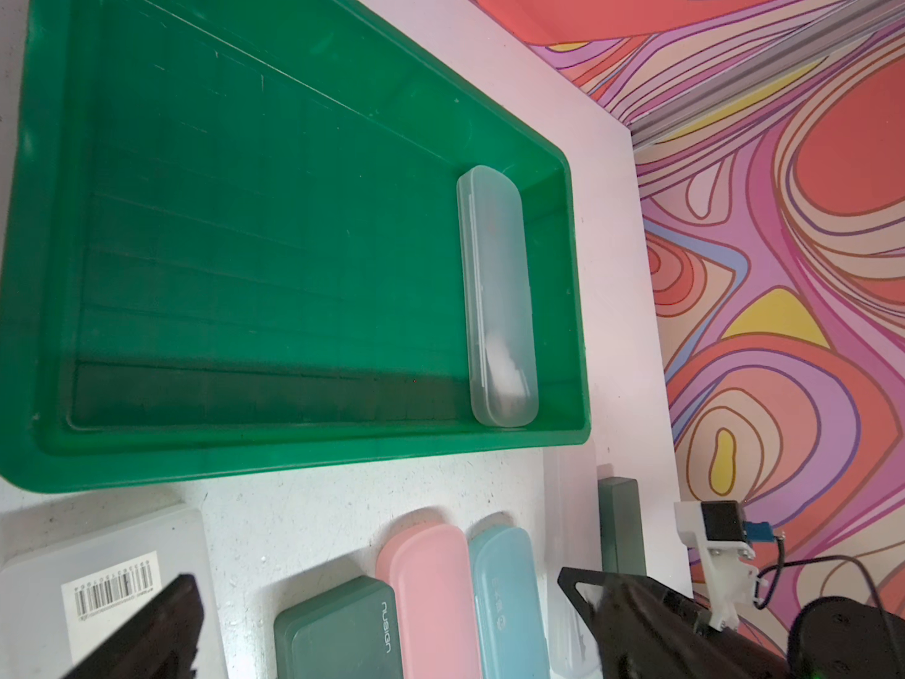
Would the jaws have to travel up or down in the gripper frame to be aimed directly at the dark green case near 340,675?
You'd move down.

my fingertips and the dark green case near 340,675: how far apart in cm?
Looks like 17.4 centimetres.

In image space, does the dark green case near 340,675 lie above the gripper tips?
No.

